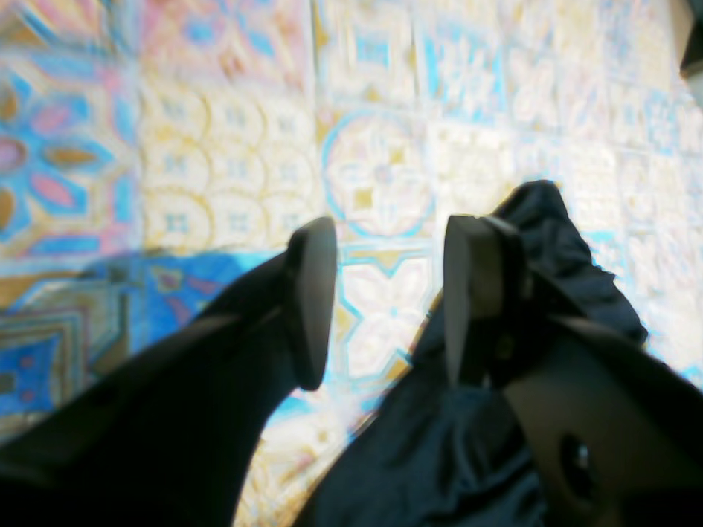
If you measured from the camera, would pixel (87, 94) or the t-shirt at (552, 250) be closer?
Going with pixel (87, 94).
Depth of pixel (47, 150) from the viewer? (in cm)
It's roughly 18.4 cm from the lens.
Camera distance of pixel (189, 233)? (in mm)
Looks like 205 mm.
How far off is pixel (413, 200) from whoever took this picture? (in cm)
Looks like 27.2 cm.
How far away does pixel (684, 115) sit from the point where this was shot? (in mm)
Pixel (684, 115) sits about 520 mm away.
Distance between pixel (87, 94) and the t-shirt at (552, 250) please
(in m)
~0.306 m
